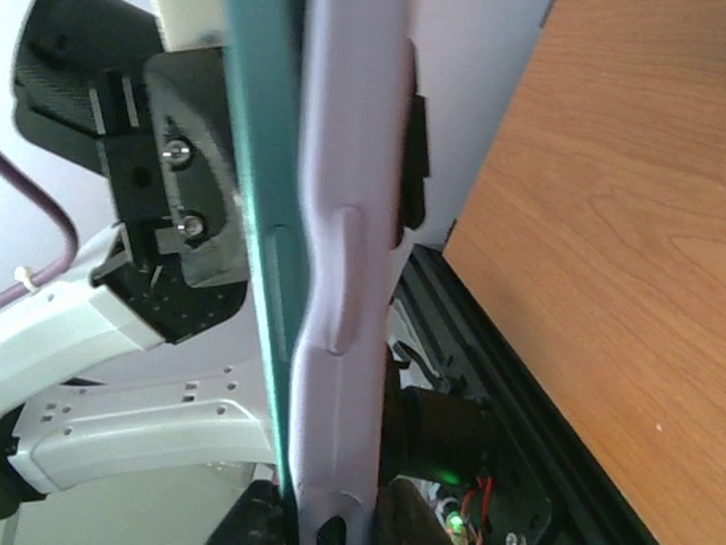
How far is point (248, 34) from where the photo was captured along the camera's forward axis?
6.5cm

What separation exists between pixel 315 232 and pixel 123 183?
0.140 m

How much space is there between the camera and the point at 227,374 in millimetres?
403

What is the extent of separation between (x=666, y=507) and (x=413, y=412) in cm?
16.2

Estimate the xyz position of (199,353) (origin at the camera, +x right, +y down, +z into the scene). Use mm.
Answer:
(-193, 95, 719)

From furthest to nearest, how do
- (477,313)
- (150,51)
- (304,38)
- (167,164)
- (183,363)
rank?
(183,363) > (477,313) > (150,51) > (167,164) > (304,38)

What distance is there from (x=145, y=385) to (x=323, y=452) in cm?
36.1

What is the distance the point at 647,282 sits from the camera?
0.350 meters

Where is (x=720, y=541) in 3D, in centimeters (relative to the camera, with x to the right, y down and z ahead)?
(15.0, 11.3, 26.5)

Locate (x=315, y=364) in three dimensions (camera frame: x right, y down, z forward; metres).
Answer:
(-0.006, 0.011, 0.074)

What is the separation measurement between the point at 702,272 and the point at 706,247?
13mm

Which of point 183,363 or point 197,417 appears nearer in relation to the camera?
point 197,417

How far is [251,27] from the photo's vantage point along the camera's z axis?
0.065 metres

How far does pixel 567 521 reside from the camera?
1.155 ft

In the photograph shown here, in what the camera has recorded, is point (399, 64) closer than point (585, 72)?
Yes

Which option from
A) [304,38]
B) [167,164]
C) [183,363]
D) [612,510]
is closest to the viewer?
[304,38]

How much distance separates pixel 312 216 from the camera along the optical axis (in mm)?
69

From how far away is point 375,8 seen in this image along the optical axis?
0.063 m

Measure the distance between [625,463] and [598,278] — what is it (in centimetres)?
11.5

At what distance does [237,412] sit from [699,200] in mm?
286

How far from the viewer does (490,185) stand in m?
0.577

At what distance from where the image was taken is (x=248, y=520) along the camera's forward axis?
7.4 cm
